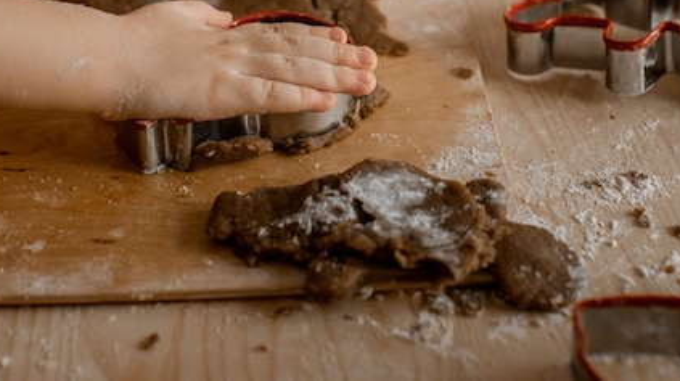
[request] Is it the metal cookie cutter near column 648, row 24 or the dough scrap near column 399, row 237 that's farther from the camera?
[reply] metal cookie cutter
[request] Please estimate the real-world length of the dough scrap near column 399, row 237, taking its longest visible dimension. (in cm)
[reply] 14.2
[request] Work out how far the wooden cutting board near column 90, row 190 is from the camera's viewpoint. (in cm)
[reply] 74.7
